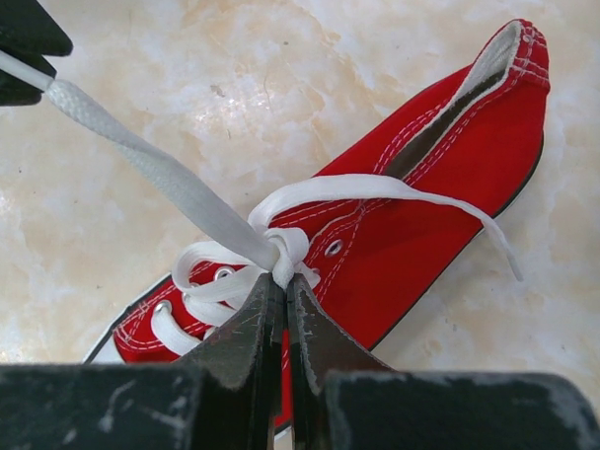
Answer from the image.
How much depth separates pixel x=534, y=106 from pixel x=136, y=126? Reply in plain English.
Around 2.8 in, I think.
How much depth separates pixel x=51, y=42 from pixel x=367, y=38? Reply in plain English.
Around 6.2 in, I think.
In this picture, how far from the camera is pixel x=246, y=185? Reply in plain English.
Maybe 8.8 in.
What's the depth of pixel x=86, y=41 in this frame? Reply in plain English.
It's roughly 9.6 in from the lens.
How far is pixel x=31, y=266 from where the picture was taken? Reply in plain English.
9.2 in, roughly.
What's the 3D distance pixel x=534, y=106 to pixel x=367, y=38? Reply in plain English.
I get 3.8 in.
